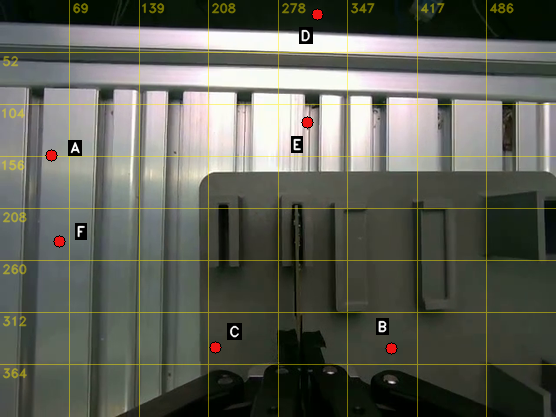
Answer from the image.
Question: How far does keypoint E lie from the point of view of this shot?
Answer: around 204 millimeters

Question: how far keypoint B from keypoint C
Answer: around 97 millimeters

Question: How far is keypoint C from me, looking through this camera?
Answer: around 187 millimeters

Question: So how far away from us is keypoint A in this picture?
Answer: around 196 millimeters

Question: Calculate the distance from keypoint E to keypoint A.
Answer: around 150 millimeters

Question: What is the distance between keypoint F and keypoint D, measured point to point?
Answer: around 1080 millimeters

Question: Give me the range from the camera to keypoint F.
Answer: around 195 millimeters

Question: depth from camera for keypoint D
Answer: around 1041 millimeters

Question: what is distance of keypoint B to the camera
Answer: around 189 millimeters

